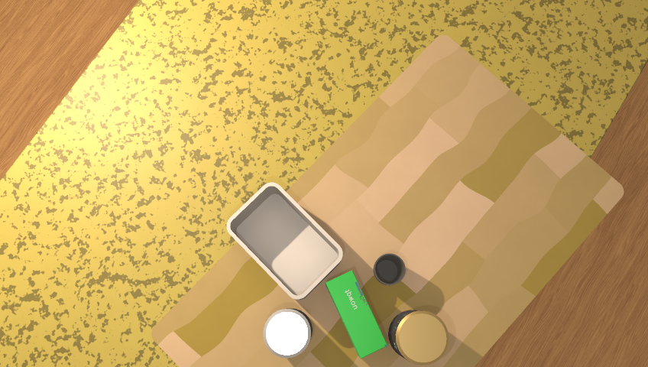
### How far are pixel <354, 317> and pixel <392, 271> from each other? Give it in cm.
11.6

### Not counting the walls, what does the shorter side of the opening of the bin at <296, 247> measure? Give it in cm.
9.3

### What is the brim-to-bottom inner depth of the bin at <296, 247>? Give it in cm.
6.8

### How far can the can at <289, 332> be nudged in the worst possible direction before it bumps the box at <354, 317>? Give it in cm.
4.5

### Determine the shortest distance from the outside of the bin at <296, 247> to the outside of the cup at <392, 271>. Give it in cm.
5.0

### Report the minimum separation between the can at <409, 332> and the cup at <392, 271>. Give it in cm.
4.4

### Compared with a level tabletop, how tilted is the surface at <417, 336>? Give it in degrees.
0

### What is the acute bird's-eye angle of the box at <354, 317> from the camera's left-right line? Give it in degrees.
65

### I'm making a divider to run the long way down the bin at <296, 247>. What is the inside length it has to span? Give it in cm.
15.1

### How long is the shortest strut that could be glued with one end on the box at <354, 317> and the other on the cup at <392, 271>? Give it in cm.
2.9

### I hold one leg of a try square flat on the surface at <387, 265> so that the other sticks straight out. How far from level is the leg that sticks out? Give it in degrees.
90

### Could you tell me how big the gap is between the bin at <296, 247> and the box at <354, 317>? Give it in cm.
0.6

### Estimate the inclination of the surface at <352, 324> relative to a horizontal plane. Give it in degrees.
0

